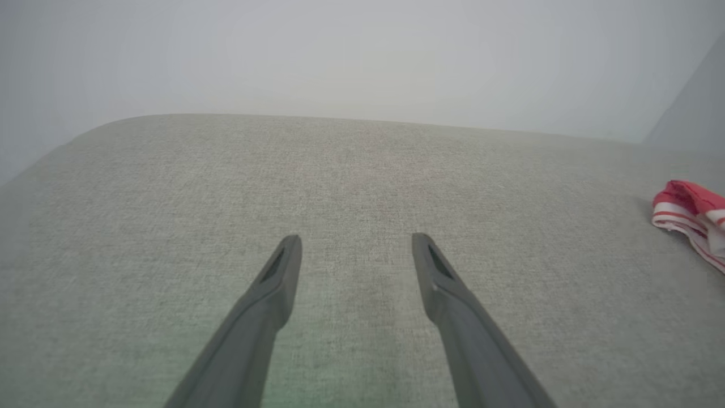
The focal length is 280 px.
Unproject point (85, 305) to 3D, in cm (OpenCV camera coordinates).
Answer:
(-14.6, 6.0, 13.9)

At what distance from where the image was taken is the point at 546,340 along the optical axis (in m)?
0.136

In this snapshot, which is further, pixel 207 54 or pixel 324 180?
pixel 207 54

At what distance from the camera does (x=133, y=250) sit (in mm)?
169

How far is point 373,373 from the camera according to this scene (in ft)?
0.401

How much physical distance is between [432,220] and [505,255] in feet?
0.167

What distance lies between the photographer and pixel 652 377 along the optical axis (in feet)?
0.410

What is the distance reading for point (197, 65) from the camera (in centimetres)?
45.1

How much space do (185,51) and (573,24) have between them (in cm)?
64.3

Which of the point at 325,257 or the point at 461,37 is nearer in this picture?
the point at 325,257

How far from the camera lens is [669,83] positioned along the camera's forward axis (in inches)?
20.91

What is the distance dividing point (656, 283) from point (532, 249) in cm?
7.9

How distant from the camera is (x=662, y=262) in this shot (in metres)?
0.179

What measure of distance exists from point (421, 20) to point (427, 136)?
0.780 ft

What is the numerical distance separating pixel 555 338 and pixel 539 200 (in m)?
0.119

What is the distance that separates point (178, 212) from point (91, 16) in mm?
444

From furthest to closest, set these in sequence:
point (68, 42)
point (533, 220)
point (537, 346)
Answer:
point (68, 42) > point (533, 220) > point (537, 346)

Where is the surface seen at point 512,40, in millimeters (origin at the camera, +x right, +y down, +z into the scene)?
(256, -259, 464)

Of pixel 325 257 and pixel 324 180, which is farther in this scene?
pixel 324 180

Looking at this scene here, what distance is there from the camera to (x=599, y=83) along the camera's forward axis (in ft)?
1.708

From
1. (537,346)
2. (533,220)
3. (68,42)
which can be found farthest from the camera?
(68,42)

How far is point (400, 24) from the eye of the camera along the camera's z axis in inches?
17.25

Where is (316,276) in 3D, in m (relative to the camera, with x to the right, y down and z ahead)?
(-0.026, 0.048, 0.159)
